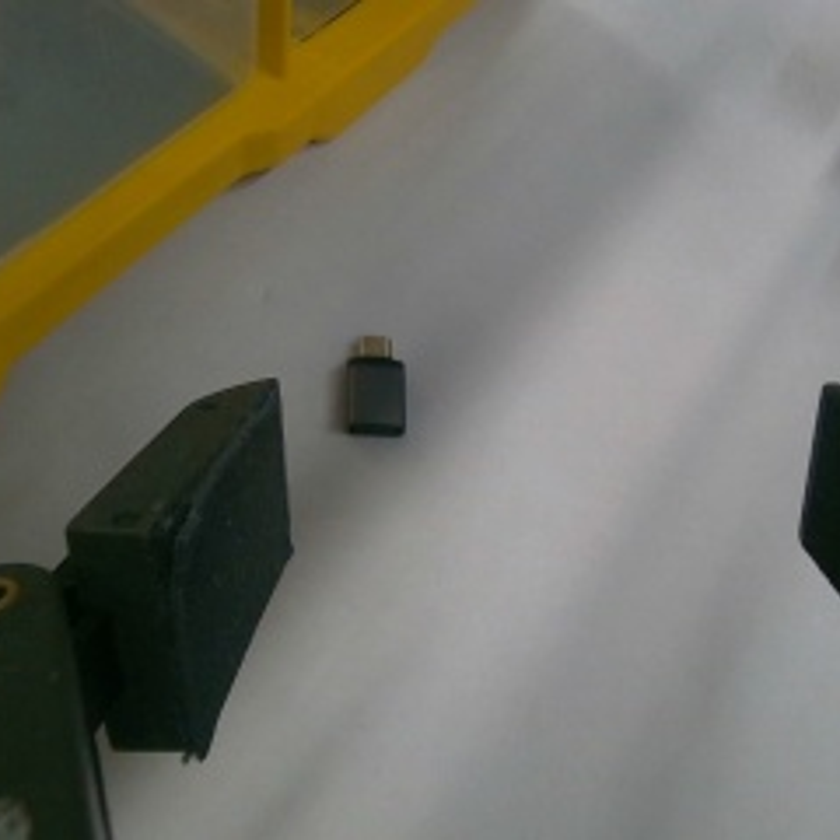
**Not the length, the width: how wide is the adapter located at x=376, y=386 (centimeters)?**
approximately 1.4 centimeters

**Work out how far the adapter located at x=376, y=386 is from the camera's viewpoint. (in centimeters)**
approximately 18.6 centimeters

